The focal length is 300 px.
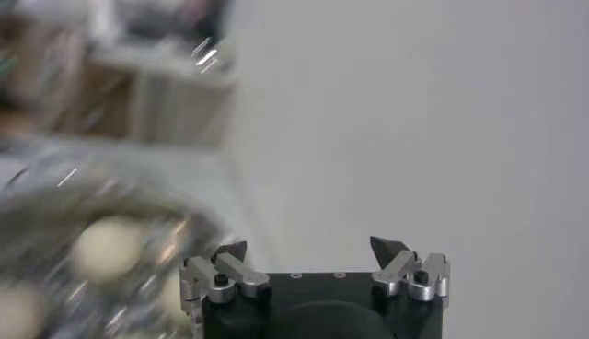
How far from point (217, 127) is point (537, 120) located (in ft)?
2.839

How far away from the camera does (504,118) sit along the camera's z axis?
322 mm

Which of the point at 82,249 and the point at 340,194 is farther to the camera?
the point at 340,194

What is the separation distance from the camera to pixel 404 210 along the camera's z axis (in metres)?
0.417

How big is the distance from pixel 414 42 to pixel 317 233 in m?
0.351

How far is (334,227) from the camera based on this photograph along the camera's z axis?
1.743 feet

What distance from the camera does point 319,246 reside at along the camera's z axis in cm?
56.0

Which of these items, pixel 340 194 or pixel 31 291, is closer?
pixel 31 291

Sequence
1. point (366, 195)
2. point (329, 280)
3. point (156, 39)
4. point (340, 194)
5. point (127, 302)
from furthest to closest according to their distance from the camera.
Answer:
1. point (156, 39)
2. point (340, 194)
3. point (366, 195)
4. point (127, 302)
5. point (329, 280)

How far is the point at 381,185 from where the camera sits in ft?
1.482

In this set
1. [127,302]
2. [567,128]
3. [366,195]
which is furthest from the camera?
[366,195]

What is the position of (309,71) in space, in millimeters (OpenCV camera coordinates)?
(26, -211, 617)

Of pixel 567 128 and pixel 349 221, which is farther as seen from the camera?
pixel 349 221

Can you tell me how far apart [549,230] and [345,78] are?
36.5 cm

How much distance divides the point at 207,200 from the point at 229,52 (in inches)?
17.49

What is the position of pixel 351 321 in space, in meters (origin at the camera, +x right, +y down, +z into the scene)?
(0.023, 0.062, 0.128)

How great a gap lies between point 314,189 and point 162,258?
0.289 meters

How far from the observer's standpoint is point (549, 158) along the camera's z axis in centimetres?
28.9

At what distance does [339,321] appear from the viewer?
0.128 m

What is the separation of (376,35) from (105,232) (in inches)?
19.29

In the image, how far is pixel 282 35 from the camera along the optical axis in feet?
2.319

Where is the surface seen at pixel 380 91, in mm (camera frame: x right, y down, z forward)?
(128, -128, 466)

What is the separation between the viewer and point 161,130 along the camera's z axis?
1.217 m
